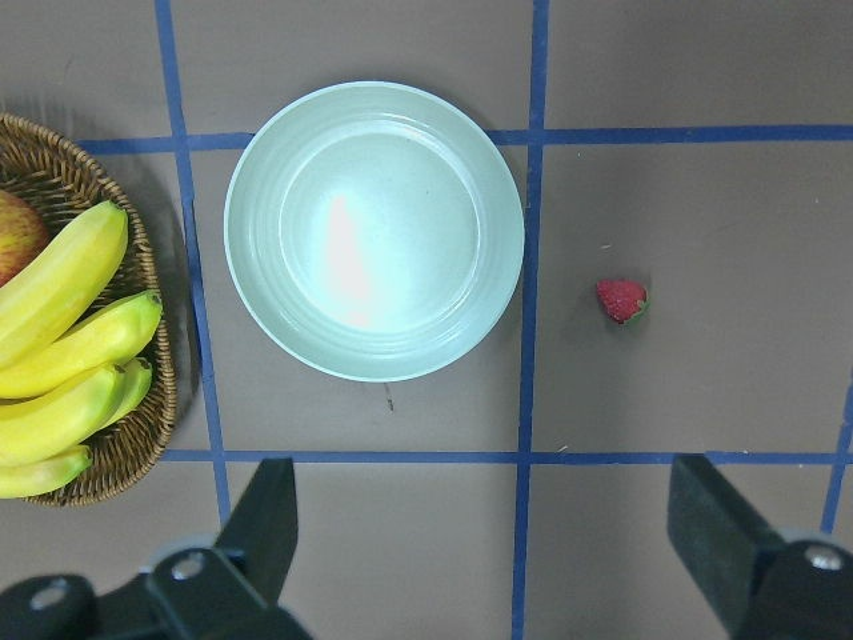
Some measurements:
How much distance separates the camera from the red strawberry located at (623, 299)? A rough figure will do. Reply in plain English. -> From where the picture was taken, the red strawberry located at (623, 299) is about 415 millimeters away.
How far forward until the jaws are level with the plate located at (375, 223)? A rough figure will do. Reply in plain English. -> Along where the gripper points, the separation between its tips and the plate located at (375, 223) is 282 millimeters.
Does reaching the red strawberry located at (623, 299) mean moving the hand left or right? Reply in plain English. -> With respect to the fingers, the red strawberry located at (623, 299) is located on the right.
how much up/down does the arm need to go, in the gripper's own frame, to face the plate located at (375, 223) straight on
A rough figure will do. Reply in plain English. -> In the end effector frame, the vertical misalignment between the approach axis and the plate located at (375, 223) is 47 millimeters up.
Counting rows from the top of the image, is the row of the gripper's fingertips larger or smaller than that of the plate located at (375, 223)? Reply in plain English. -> The row number is larger for the gripper's fingertips.
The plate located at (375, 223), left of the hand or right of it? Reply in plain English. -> Relative to the gripper, the plate located at (375, 223) is on the left.
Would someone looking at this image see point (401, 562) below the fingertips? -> Yes.
